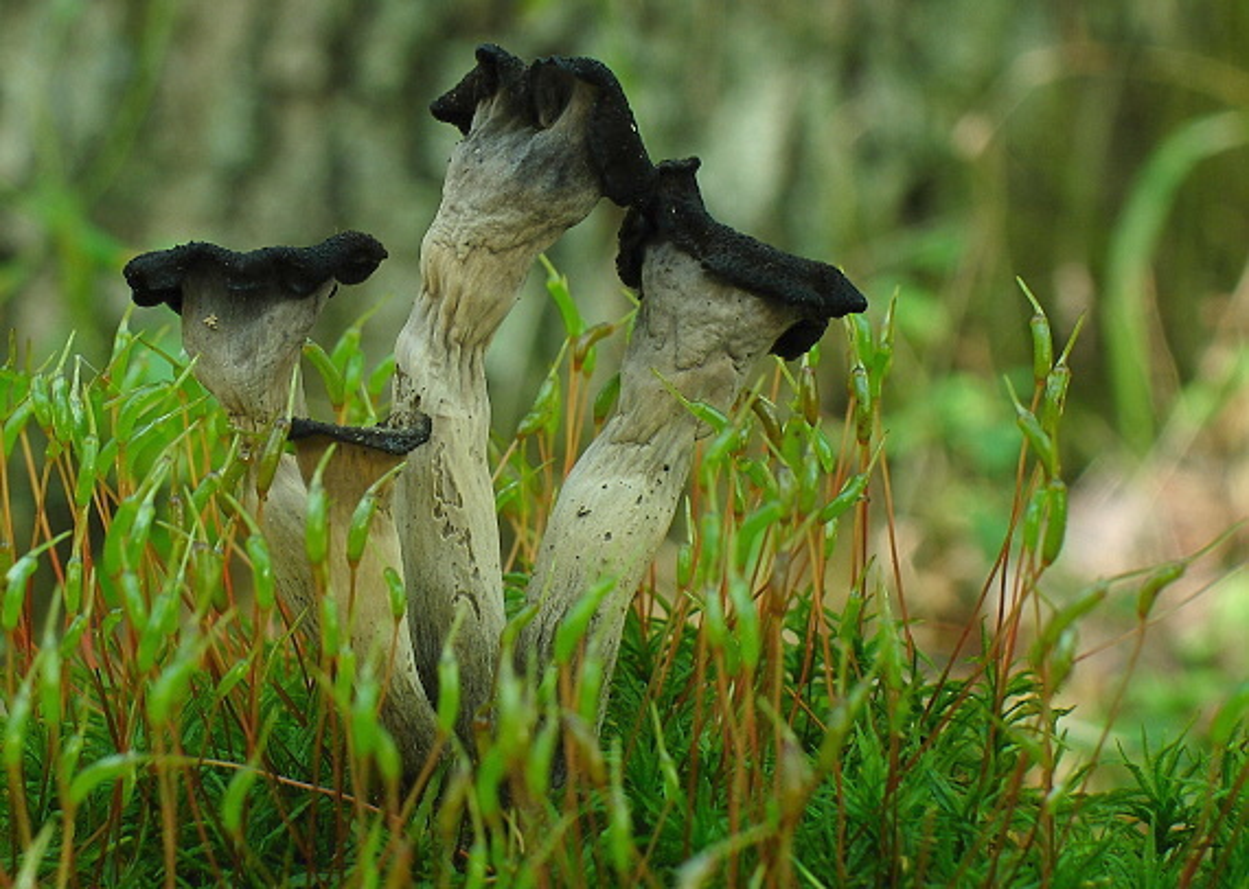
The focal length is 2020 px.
how big is the tall mushroom @ <472, 296> lengthwise
(A) 57 millimeters (B) 28 millimeters
-> (A) 57 millimeters
What's the physical length of the mushroom cap @ <253, 268>?
(A) 11 millimeters (B) 22 millimeters
-> (B) 22 millimeters
